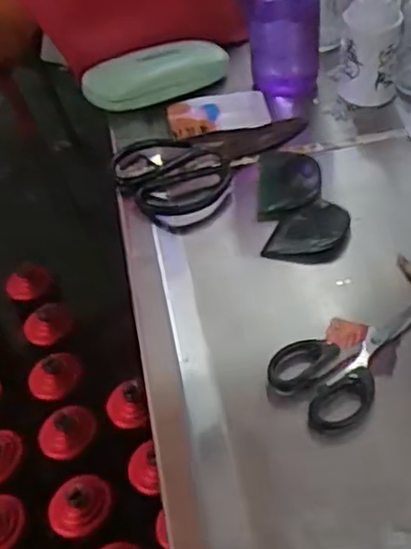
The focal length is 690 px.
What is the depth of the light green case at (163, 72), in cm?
69.3
